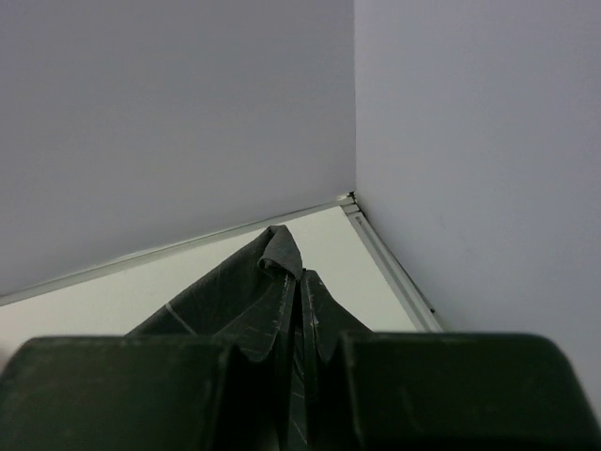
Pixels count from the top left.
Point column 167, row 82 has a depth from the camera of 23.6 inches.
Ranking point column 306, row 152 and point column 180, row 99 by depth, the farther comes out as point column 306, row 152.
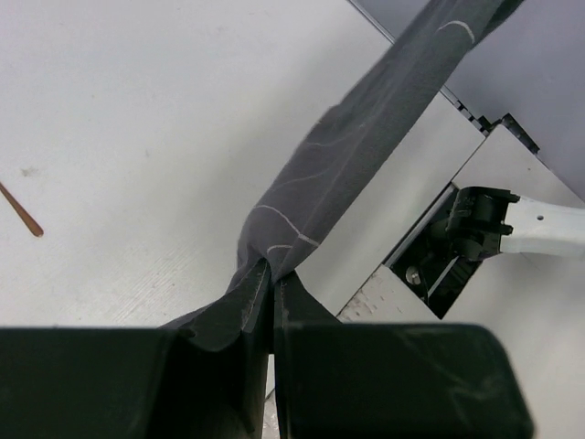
Point column 101, row 291 has a depth from the camera of 18.0 inches.
Ranking point column 492, row 233 and point column 163, row 152 by depth, the farther comes out as point column 163, row 152.
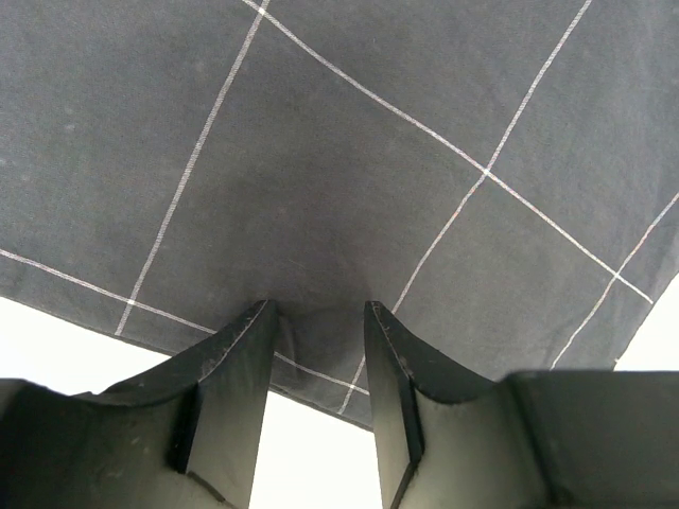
Point column 418, row 117 has a depth from the camera of 5.3 inches.
Ranking point column 445, row 391 and point column 323, row 435 by depth, the farther comes out as point column 323, row 435.
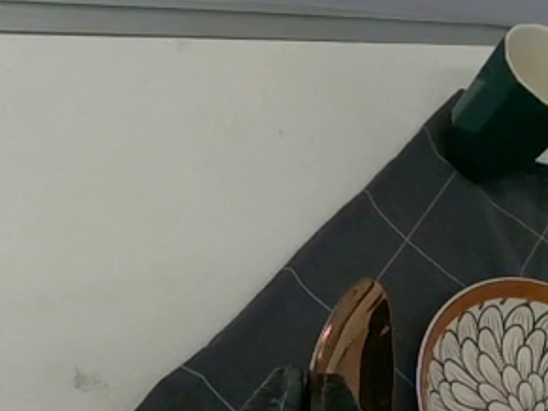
Point column 274, row 180 has a depth from the camera of 21.2 inches.
Ranking point column 25, row 357 and point column 479, row 119 by depth, the farther comes out as point column 479, row 119.
